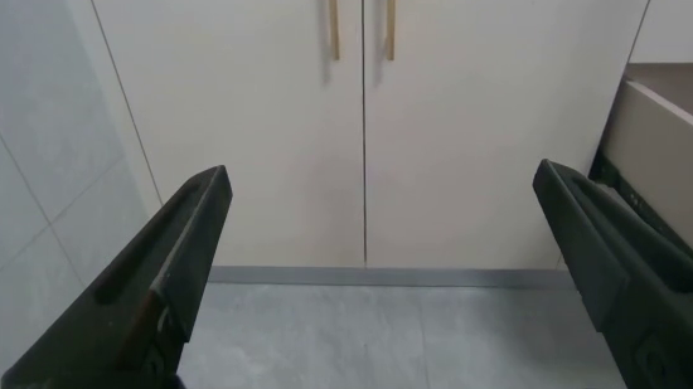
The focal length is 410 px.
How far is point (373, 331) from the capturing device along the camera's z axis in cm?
92.0

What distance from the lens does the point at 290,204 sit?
32.14 inches

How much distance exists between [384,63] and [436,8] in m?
0.109

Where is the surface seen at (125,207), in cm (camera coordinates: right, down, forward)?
(-40.7, 2.3, 75.9)

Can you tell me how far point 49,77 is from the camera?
0.580 meters

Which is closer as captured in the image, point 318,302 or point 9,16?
point 9,16

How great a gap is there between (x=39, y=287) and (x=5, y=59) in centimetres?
30.3

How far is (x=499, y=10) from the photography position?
588mm

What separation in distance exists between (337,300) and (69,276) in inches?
21.67

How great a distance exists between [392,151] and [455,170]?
0.124 metres

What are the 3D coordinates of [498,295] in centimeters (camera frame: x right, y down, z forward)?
(36.3, 24.1, 97.1)

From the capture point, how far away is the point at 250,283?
1024mm

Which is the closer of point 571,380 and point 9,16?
point 9,16

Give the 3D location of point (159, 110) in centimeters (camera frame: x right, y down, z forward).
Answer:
(-31.9, -14.4, 70.3)

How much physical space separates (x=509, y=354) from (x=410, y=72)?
626 millimetres

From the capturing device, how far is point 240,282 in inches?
40.32

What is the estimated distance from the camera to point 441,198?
31.26 inches

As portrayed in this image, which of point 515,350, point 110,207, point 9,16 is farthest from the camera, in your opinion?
point 515,350

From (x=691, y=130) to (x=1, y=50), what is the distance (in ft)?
2.888

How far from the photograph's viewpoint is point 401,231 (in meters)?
0.851

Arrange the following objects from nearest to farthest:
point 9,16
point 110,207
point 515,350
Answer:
point 9,16 → point 110,207 → point 515,350

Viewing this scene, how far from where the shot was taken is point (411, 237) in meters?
0.859

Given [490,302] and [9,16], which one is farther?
[490,302]
